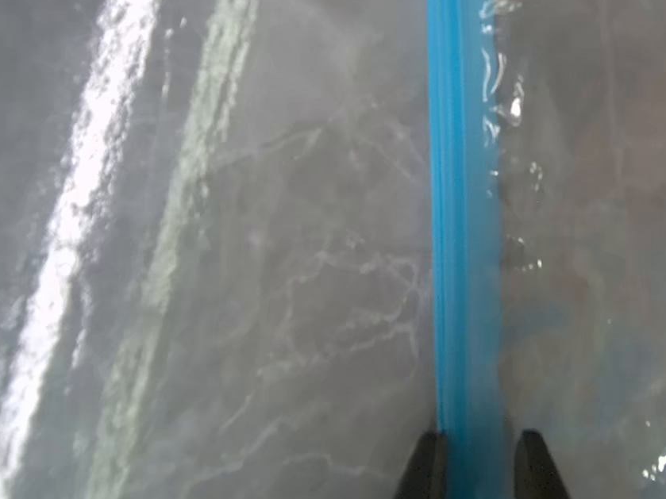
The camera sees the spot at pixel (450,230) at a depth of 10.1 centimeters.
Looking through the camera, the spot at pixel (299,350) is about 10.3 centimeters away.
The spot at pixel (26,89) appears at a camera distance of 9.9 centimeters.
